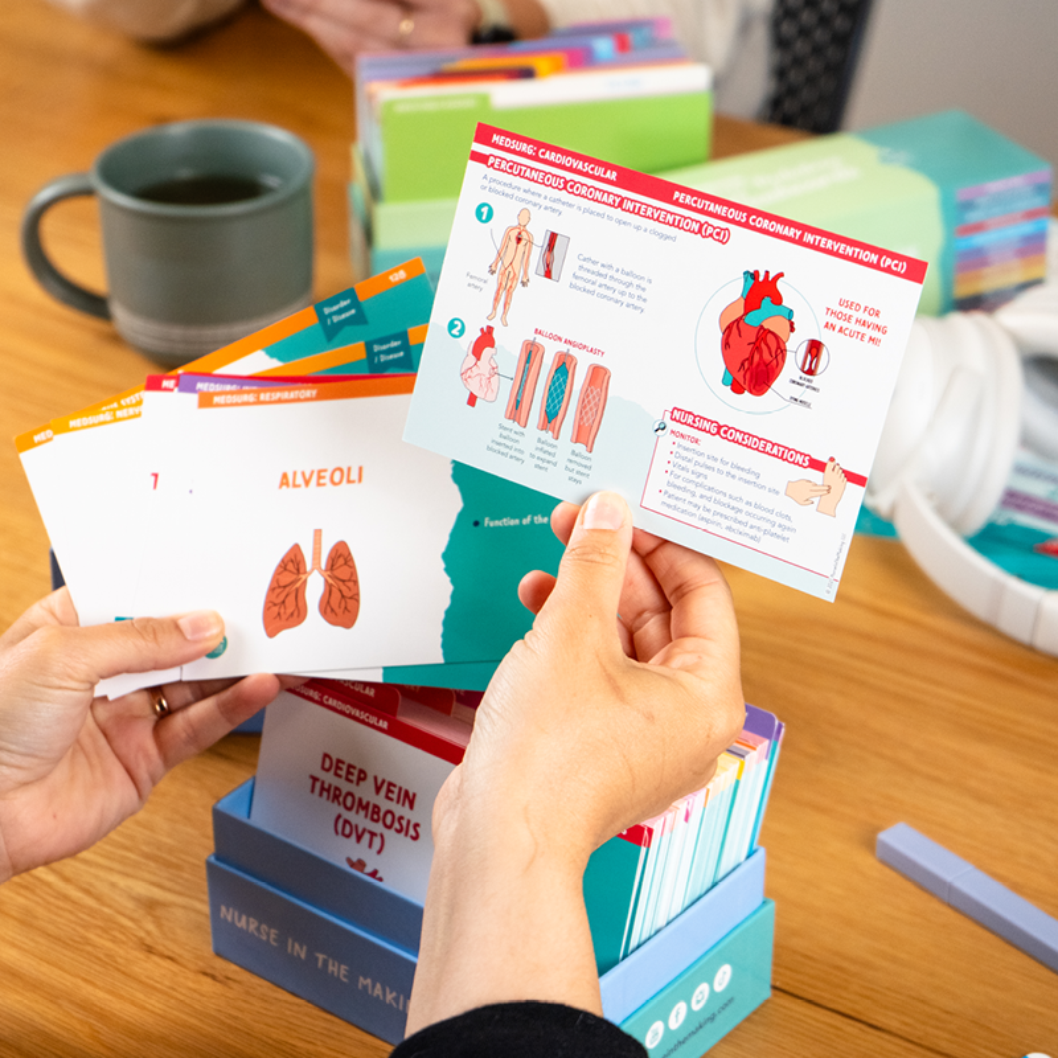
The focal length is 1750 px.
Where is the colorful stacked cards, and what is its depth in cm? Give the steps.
Location: (292, 504)
Opposite edges: (23, 452), (558, 556)
Span in the image = sqrt((558 - 23)**2 + (556 - 452)**2) = 545 px
Physical span ~ 16.7 cm
Depth = focal length * physical span / span in the image = 1750 * 16.7 / 545 = 53.6 cm
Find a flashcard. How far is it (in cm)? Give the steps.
Location: (663, 356)
Opposite edges: (445, 261), (873, 447)
Span in the image = sqrt((873 - 445)**2 + (447 - 261)**2) = 467 px
Physical span ~ 13.3 cm
Depth = focal length * physical span / span in the image = 1750 * 13.3 / 467 = 49.8 cm
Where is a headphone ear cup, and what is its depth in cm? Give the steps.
Location: (951, 421)
Opposite edges: (938, 511), (975, 312)
Span in the image = sqrt((975 - 938)**2 + (511 - 312)**2) = 202 px
Physical span ~ 7.8 cm
Depth = focal length * physical span / span in the image = 1750 * 7.8 / 202 = 67.6 cm
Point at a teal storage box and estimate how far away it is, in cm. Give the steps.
Location: (385, 926)
Opposite edges: (210, 910), (770, 970)
Span in the image = sqrt((770 - 210)**2 + (970 - 910)**2) = 563 px
Physical span ~ 17.1 cm
Depth = focal length * physical span / span in the image = 1750 * 17.1 / 563 = 53.2 cm
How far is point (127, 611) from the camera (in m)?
0.536
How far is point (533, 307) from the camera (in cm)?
50.5
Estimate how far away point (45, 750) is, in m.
0.536
